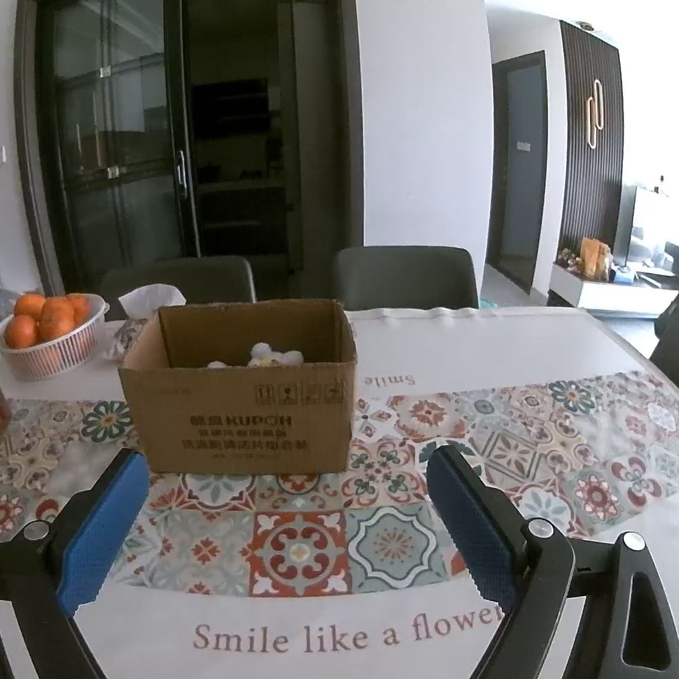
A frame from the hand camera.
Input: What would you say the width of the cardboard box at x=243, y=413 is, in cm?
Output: 22.7
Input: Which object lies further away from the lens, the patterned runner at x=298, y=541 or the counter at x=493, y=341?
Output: counter
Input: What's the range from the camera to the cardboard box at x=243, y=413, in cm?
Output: 36.0
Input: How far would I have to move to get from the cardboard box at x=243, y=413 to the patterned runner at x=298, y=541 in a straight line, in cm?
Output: 14.0
